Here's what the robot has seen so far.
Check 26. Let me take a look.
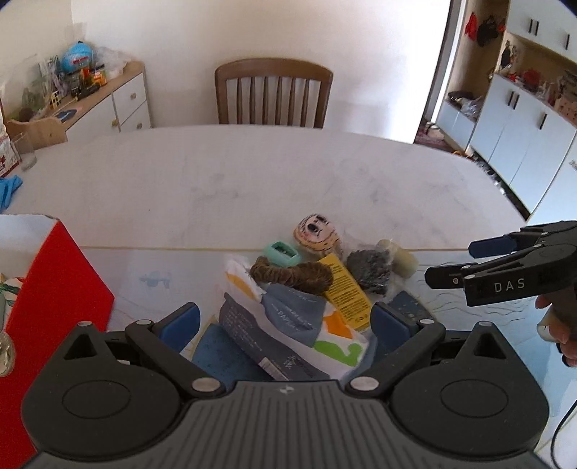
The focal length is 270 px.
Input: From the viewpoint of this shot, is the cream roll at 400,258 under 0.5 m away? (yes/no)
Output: Yes
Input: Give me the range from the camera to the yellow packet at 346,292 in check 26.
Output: About 0.22 m
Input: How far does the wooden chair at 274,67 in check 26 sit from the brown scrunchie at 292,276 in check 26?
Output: About 0.96 m
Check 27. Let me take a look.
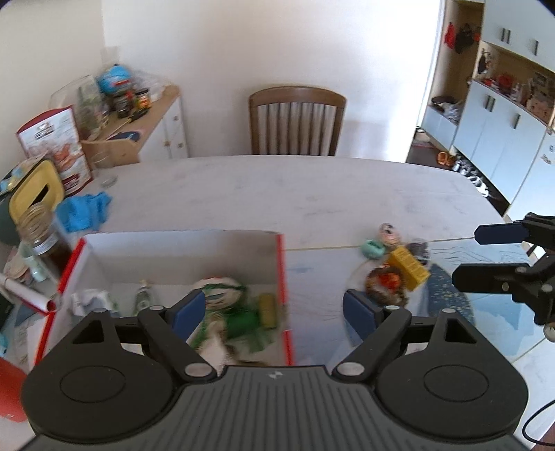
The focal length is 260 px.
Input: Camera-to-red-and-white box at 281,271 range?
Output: About 0.27 m
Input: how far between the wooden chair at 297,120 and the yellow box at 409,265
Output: About 0.99 m
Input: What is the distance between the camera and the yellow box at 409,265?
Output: About 0.37 m
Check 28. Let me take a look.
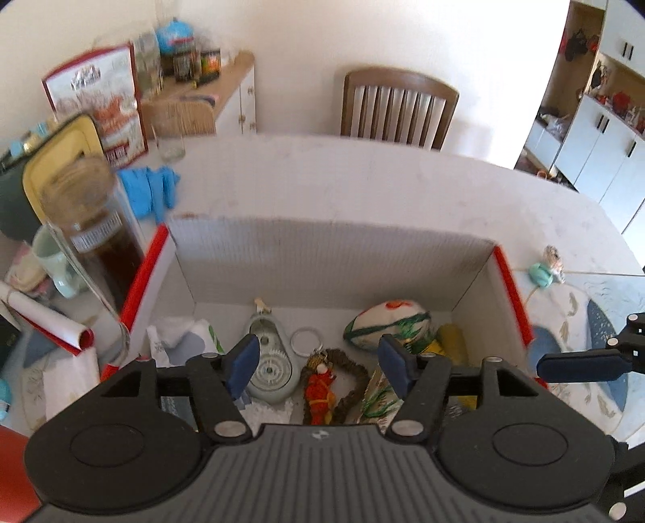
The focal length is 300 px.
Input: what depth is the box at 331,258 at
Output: About 0.24 m
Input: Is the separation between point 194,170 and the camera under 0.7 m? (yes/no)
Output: Yes
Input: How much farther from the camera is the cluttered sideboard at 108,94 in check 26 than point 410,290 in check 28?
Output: 0.35 m
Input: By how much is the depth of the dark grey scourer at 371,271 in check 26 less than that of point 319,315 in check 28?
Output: 0.05 m
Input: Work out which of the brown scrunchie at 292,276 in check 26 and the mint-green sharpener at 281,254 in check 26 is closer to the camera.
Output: The brown scrunchie
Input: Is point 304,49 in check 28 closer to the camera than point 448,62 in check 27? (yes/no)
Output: Yes
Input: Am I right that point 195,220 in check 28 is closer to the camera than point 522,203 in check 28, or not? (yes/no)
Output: Yes
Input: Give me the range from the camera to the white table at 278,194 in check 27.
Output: About 0.53 m
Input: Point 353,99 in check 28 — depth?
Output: About 0.95 m
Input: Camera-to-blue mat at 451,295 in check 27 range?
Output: About 0.36 m
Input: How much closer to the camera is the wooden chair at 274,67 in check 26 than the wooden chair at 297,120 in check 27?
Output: 0.30 m
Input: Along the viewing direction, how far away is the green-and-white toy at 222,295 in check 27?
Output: About 0.30 m
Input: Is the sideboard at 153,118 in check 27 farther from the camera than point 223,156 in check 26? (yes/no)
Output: Yes
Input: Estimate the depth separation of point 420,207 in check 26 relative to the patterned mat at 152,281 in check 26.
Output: About 0.11 m
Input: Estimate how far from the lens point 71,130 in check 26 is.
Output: About 0.48 m
